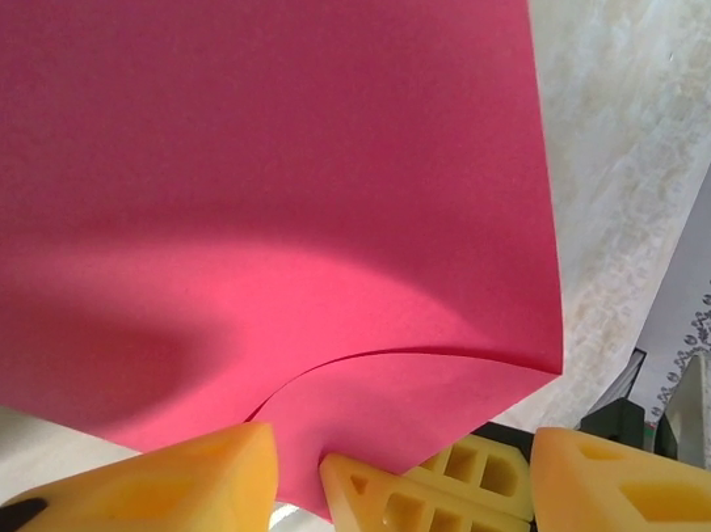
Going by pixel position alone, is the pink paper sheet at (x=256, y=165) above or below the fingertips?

Above.

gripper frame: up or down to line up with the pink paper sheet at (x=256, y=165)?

Up.

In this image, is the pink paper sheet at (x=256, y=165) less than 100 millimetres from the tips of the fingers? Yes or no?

Yes.

